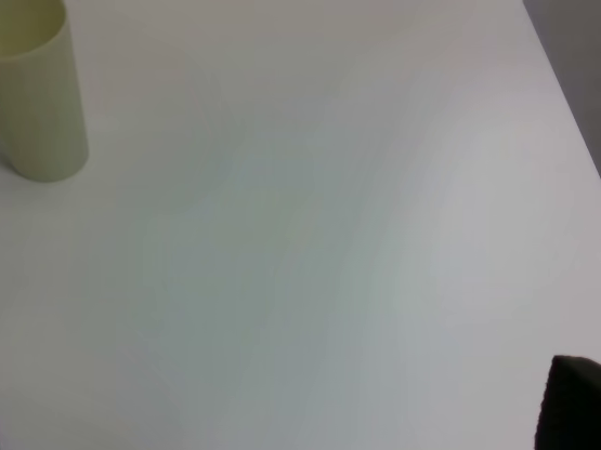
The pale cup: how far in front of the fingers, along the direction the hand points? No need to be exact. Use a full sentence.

Along the gripper's pointing direction, the pale cup lies ahead of the fingertips by 294 mm.

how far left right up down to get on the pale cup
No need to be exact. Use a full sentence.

To face the pale cup head-on, the hand should translate 131 mm left and 16 mm up.

